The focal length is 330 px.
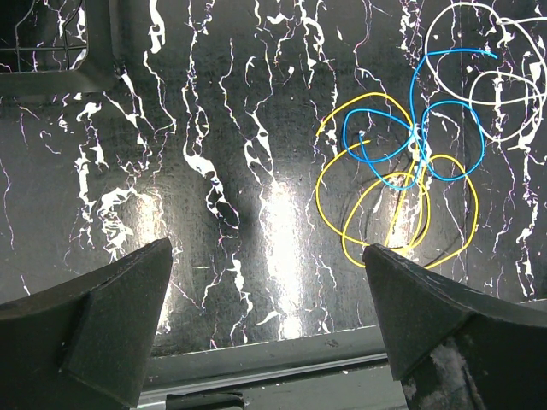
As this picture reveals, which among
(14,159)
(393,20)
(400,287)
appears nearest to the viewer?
(400,287)

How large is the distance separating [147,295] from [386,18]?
0.337m

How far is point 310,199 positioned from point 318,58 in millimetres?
134

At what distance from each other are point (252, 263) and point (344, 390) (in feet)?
0.536

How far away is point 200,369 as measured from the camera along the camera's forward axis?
32.2 centimetres

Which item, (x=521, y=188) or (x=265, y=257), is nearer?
(x=265, y=257)

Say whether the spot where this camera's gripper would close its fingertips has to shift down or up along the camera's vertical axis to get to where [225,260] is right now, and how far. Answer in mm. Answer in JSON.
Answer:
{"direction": "down", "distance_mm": 29}

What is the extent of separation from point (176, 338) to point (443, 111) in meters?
0.345

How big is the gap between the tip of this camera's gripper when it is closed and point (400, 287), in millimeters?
58

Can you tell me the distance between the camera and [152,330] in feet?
0.407

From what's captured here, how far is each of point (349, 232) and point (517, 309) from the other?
0.251 metres

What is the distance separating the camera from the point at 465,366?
76 mm

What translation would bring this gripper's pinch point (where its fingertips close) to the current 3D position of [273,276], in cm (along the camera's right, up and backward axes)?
(0.1, -4.6, -17.0)

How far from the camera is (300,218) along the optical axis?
12.60 inches

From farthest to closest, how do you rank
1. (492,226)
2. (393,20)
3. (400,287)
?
1. (492,226)
2. (393,20)
3. (400,287)

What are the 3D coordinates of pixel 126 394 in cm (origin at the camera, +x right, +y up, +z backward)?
(-4.6, -5.7, -10.1)

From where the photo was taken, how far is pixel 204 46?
296mm

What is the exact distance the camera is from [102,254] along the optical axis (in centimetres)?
29.2

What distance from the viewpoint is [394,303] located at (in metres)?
0.117

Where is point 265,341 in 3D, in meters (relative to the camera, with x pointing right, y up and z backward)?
(-0.009, -0.129, -0.321)

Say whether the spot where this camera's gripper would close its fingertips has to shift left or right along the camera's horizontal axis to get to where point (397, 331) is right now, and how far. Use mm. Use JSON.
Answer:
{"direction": "right", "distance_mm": 44}

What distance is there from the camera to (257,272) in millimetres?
316

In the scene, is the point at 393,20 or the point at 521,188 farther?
the point at 521,188

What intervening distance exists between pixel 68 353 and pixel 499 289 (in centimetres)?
41.7

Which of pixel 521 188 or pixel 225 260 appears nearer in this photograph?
pixel 225 260

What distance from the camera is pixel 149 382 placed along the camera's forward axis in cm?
31.7

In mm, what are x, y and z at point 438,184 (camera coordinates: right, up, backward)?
(169, 24, -342)
